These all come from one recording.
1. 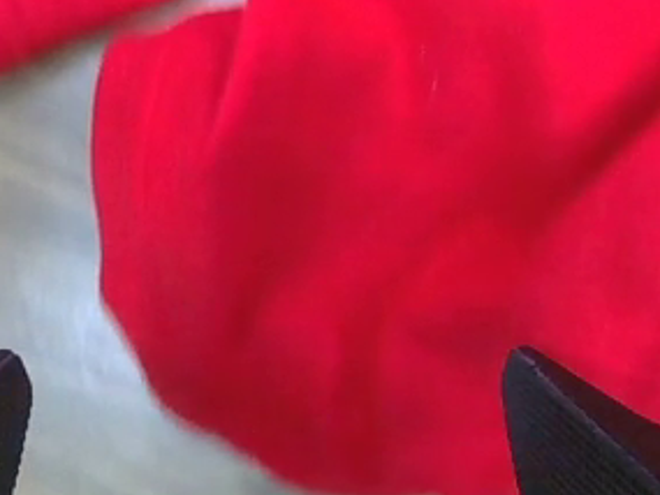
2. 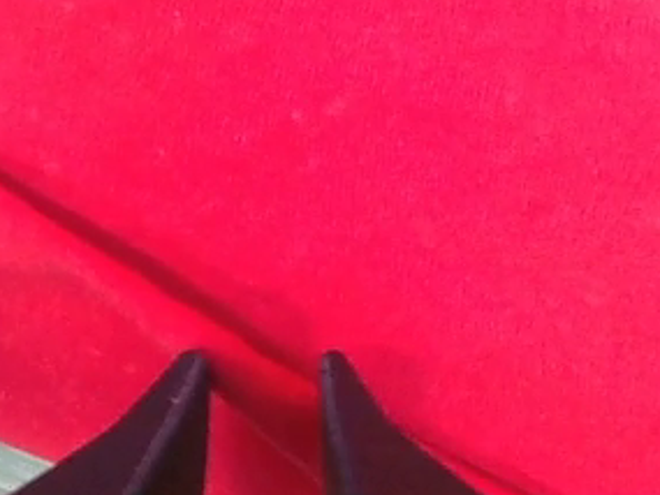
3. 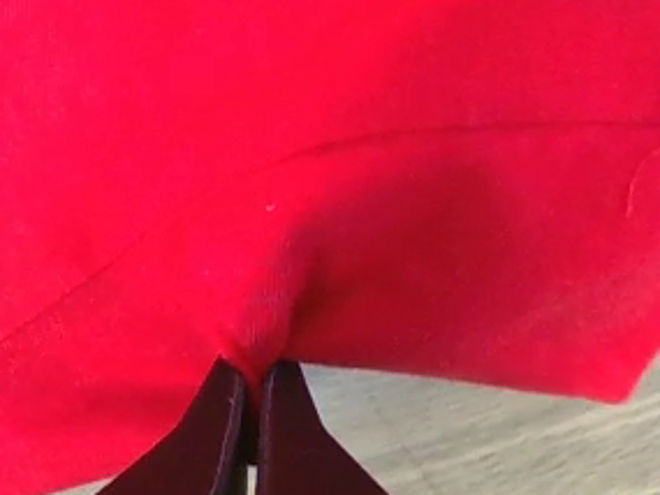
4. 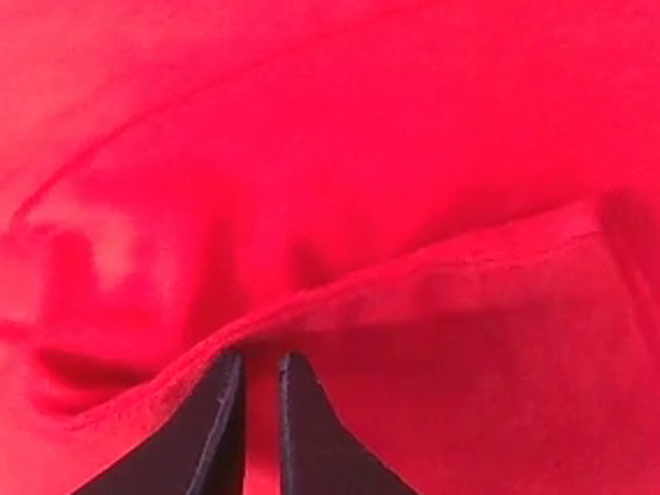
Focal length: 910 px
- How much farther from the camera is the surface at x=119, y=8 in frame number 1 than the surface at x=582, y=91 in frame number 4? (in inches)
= 2.0
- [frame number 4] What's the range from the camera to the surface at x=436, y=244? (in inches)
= 6.2
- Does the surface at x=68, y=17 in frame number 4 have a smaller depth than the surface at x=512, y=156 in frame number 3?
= No.
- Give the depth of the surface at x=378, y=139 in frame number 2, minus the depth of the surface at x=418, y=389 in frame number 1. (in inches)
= -1.1
